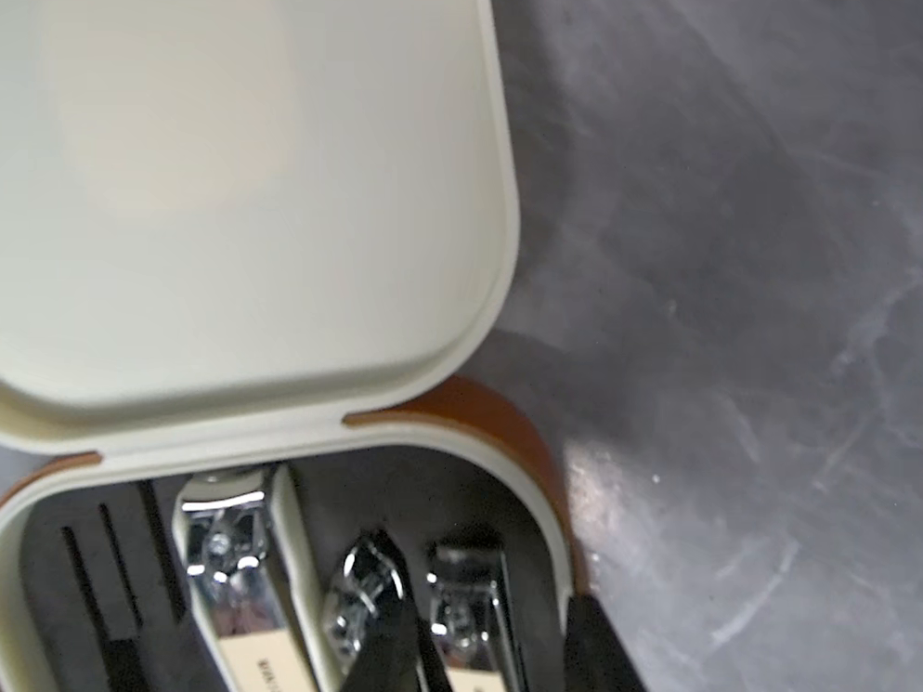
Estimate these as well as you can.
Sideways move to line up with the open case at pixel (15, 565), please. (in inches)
left by 3.2 inches
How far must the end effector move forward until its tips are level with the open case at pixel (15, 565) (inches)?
approximately 0.7 inches
